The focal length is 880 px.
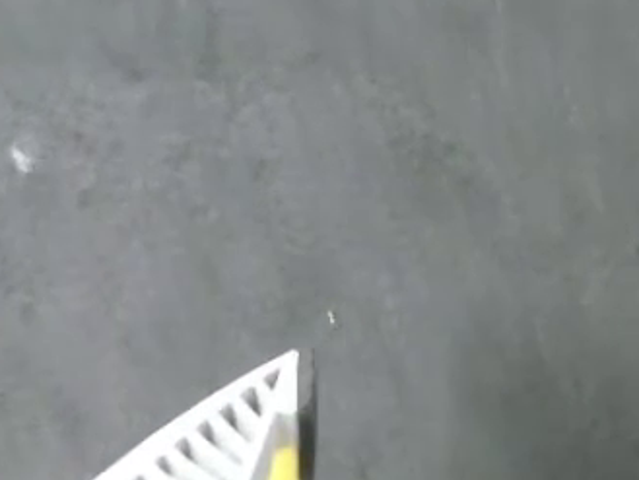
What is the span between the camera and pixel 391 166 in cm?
18.8

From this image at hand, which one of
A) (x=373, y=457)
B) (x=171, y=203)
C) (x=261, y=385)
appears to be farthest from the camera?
(x=171, y=203)

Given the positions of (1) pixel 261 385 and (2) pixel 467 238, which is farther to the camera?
(2) pixel 467 238

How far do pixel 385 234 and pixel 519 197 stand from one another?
0.094 feet

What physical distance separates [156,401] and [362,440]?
0.142 ft

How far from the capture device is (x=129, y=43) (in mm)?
208

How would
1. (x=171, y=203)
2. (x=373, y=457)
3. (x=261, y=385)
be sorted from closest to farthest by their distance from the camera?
(x=261, y=385) < (x=373, y=457) < (x=171, y=203)

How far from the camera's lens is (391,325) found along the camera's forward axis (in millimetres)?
178

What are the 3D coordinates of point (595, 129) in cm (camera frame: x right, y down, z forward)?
(5.8, -2.3, 18.3)

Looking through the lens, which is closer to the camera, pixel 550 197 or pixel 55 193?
pixel 550 197

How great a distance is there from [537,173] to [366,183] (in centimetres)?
3.6

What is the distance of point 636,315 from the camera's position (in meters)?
0.170

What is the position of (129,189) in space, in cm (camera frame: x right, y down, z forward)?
(-4.2, -1.1, 19.7)

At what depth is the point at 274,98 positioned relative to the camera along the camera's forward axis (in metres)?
0.198

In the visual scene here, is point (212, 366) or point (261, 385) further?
point (212, 366)

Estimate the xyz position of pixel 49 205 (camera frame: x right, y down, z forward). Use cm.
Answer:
(-6.0, -0.8, 20.0)

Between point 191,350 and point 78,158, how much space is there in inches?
2.08

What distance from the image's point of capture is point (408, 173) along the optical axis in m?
0.187

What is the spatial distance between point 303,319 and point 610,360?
0.061 metres

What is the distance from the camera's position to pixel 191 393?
0.595 feet

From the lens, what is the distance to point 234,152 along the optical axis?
0.195 m

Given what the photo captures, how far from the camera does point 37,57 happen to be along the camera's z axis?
21.2cm
